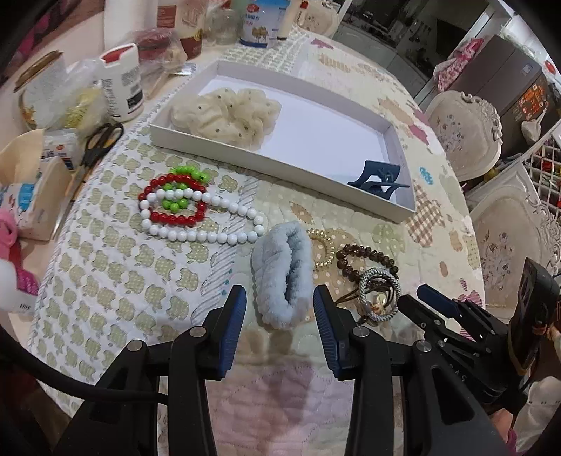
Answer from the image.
How far is point (x=110, y=245) from where the picture was taken?
A: 11.4 inches
B: 6.1 inches
Answer:
B
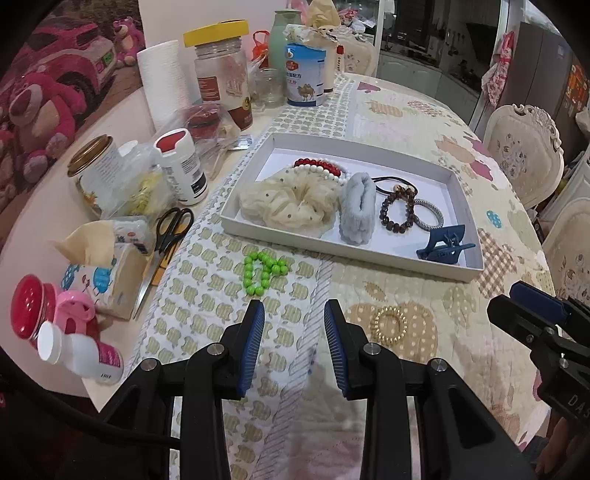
How far is point (x=315, y=263) from where the picture was taken?
A: 10.2 inches
B: 5.8 inches
Answer:
A
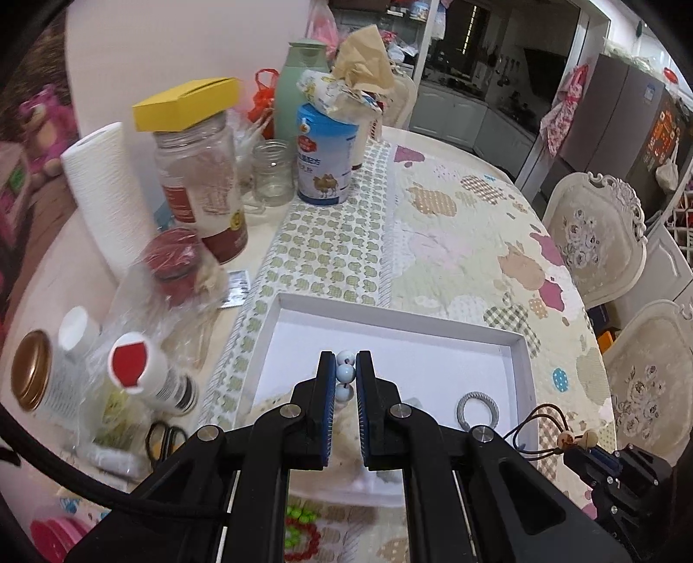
How far is point (x=426, y=387) from where the picture was taken?
A: 5.1 inches
B: 11.3 inches
C: 54.3 inches
D: 24.7 inches
Answer:
B
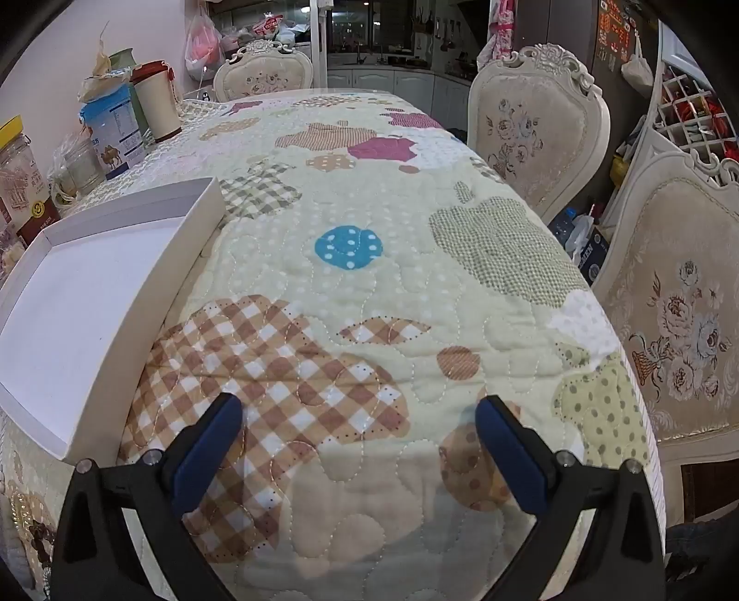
How far is point (x=246, y=138) from where the picture was taken?
A: 6.4 inches
B: 12.8 inches
Answer:
B
